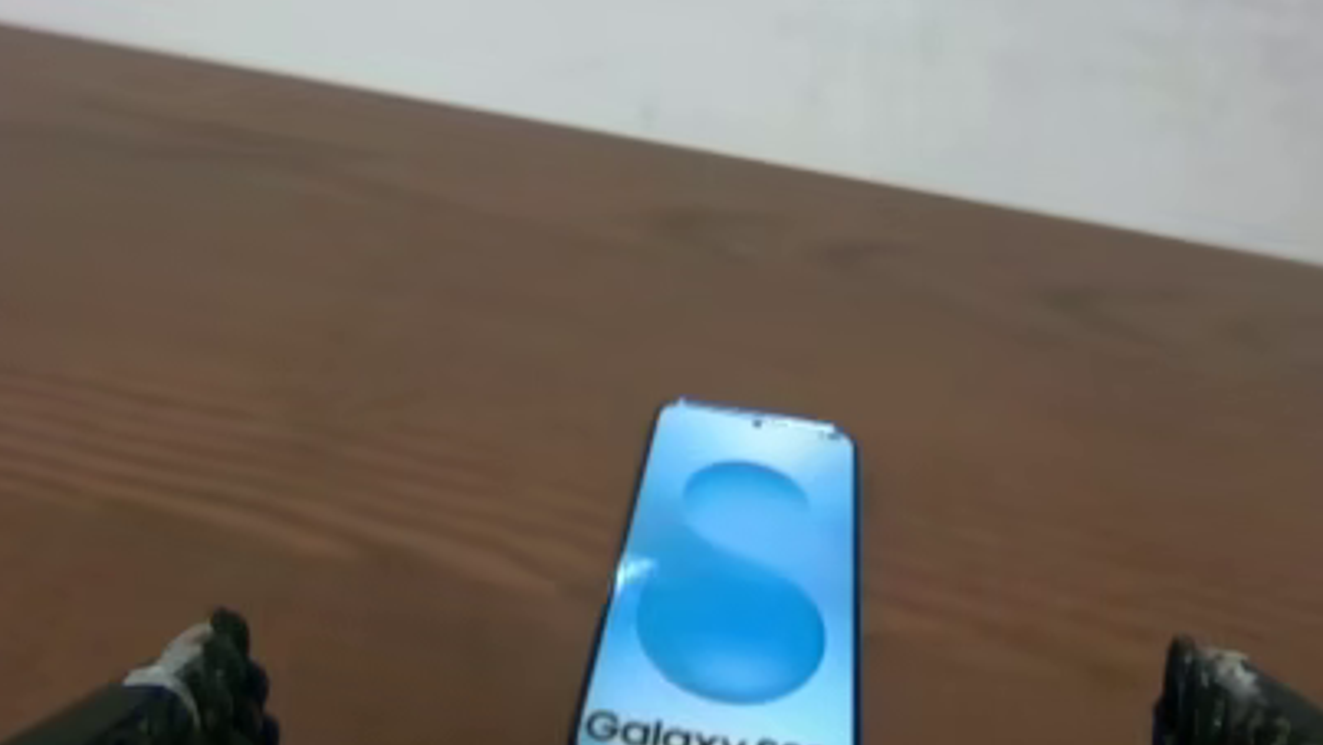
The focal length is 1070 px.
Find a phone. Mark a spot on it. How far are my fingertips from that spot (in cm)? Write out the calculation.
Where the fingertips would meet: at (710, 706), depth ~ 9.5 cm
Phone: at (717, 720), depth ~ 28.0 cm
Forward = object depth - fingertip depth = 28.0 - 9.5 = 18.5 cm
Right of the fingertips ~ 0.0 cm
Down from the fingertips ~ 6.9 cm
Straight-line distance = sqrt(forward**2 + right**2 + down**2) = sqrt(18.5**2 + 0.0**2 + 6.9**2) = 19.7 cm
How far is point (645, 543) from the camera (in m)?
0.330
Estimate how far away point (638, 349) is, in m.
0.434
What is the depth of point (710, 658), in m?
0.297
